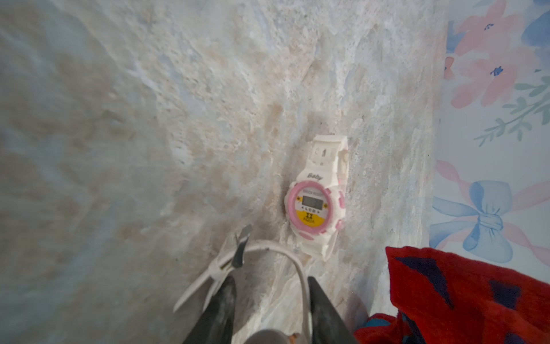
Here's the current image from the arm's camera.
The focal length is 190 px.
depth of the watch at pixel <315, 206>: 10 centimeters
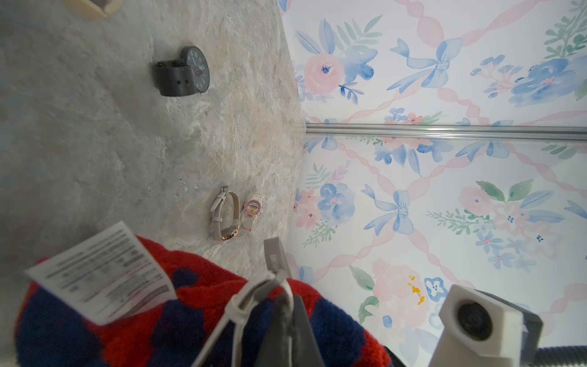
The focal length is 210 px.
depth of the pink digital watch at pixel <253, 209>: 35 centimeters
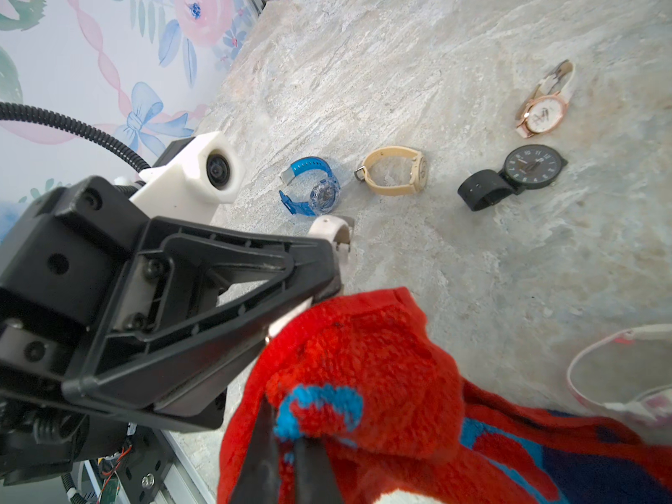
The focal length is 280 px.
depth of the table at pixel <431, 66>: 37 centimeters
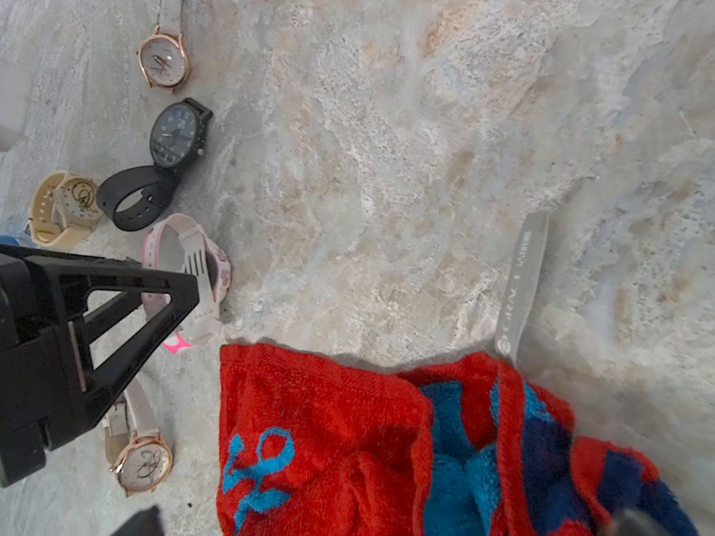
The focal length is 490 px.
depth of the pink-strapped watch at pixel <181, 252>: 31 centimeters
